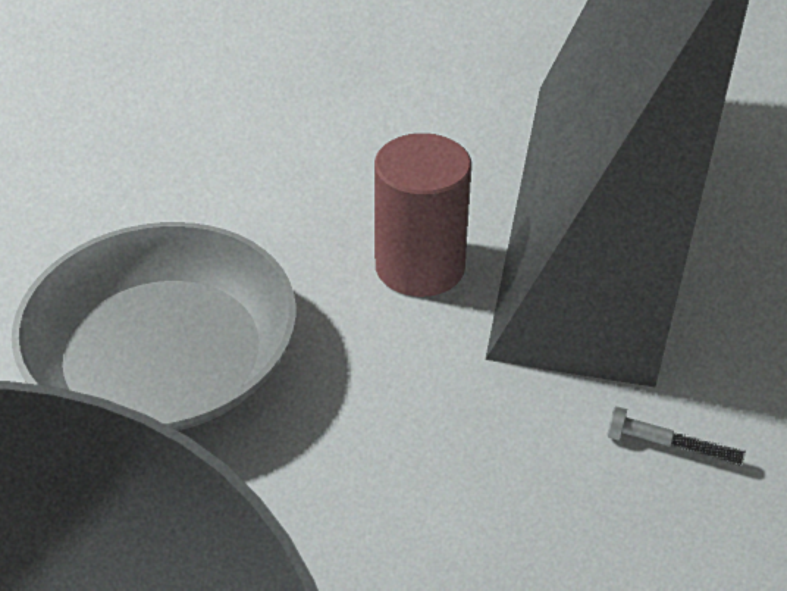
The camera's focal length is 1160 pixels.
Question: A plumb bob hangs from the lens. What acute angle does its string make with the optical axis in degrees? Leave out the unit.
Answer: 45

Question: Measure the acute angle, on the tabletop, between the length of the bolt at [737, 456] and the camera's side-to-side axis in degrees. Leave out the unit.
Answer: 20

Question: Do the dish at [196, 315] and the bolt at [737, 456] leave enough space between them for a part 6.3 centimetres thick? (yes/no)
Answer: Yes.

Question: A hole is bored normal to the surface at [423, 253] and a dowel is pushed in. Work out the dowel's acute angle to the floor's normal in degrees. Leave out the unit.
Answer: 90

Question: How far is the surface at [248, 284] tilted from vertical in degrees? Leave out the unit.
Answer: 41

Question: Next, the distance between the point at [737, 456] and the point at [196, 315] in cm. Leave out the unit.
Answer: 17.1

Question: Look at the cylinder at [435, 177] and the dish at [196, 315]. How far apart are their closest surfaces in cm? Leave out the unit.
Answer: 3.4

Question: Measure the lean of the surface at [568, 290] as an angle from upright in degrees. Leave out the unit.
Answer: 0

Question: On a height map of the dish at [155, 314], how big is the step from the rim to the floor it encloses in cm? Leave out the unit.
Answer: 1.5

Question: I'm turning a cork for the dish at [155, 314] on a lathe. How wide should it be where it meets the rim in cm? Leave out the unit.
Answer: 8.1

